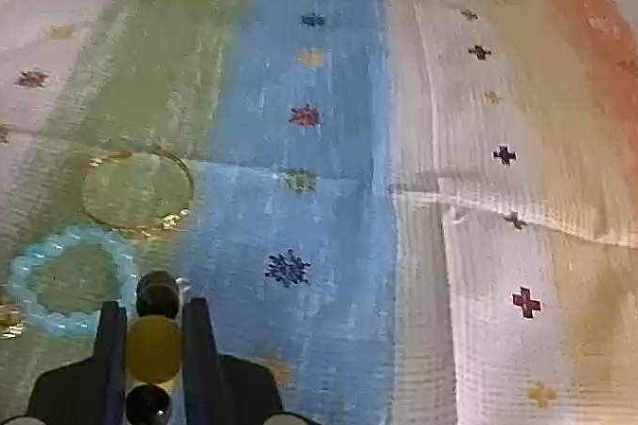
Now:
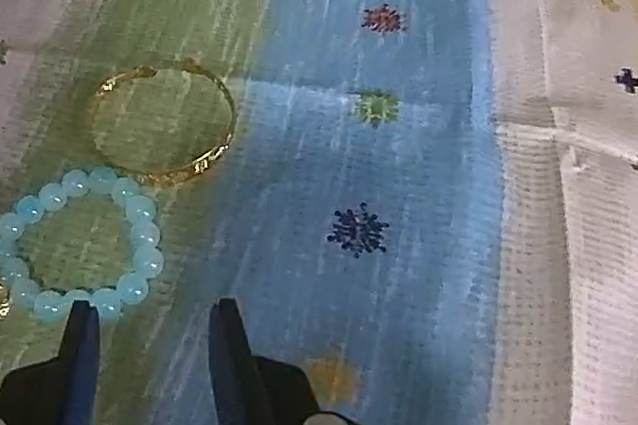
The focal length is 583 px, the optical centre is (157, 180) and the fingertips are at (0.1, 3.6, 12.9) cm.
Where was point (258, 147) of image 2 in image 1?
[211, 211]
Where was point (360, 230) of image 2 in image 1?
[288, 268]
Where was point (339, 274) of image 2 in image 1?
[274, 299]
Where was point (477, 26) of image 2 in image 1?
[379, 119]
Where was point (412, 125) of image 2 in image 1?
[326, 194]
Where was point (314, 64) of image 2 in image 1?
[253, 150]
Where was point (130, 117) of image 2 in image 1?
[111, 188]
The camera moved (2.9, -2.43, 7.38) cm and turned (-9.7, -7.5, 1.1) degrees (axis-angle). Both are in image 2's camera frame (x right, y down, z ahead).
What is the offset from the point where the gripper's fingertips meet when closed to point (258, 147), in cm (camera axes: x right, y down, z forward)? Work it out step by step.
In image 1: (211, 211)
Lens distortion: small
With the camera's turn undone = (211, 211) rotated by (9.7, 7.5, -1.1) degrees = (290, 110)
Parallax in y = 110 - 147 = -37 px
Pixels from centre = 110 - 180 = -70 px
Depth = (focal length × move down - pixels from centre × move ahead) / parallax = (583 × (-2.43) - (-70) × 7.38) / (-37) = (-1416.69 - (-516.6)) / (-37) = -900.09 / (-37) = 24.3 cm
Right of the camera = (x - centre x) × depth / focal length = (258 - 157) × 24.3 / 583 = 4.2 cm
Down from the camera = (y - centre y) × depth / focal length = (147 - 180) × 24.3 / 583 = -1.4 cm
From the fingertips = (right, down, depth) - fingertips = (4.2, -1.4, 24.3) - (0.1, 3.6, 12.9) = (4.1, -5.0, 11.4) cm
Between the fingers? no
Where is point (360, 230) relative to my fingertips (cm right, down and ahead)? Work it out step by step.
In image 1: (288, 268)
Lens distortion: small
With the camera's turn undone = (288, 268) rotated by (9.7, 7.5, -1.1) degrees = (370, 167)
Parallax in y = 167 - 230 = -63 px
Pixels from centre = 167 - 180 = -13 px
Depth = (focal length × move down - pixels from centre × move ahead) / parallax = (583 × (-2.43) - (-13) × 7.38) / (-63) = (-1416.69 - (-95.94)) / (-63) = -1320.75 / (-63) = 21.0 cm
Right of the camera ≈ 7.7 cm
Down from the camera ≈ 1.9 cm
From the fingertips = (right, down, depth) - fingertips = (7.7, 1.9, 21.0) - (0.1, 3.6, 12.9) = (7.6, -1.7, 8.1) cm
Between the fingers? no
